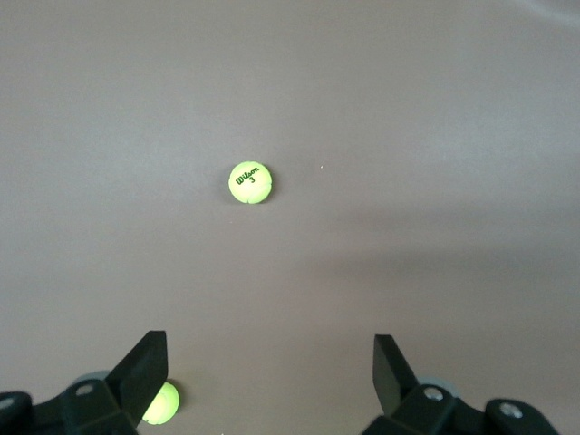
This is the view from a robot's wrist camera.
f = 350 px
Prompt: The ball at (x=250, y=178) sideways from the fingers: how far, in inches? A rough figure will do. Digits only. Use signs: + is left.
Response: +2

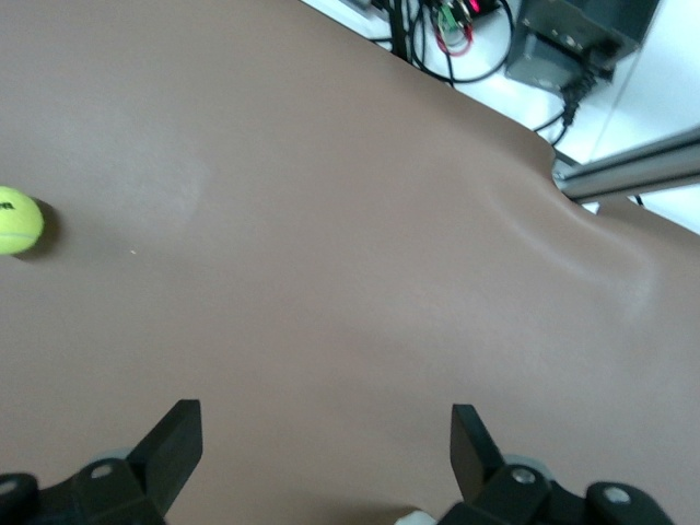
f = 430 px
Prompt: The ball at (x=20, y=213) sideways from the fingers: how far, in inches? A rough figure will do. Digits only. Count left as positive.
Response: +13

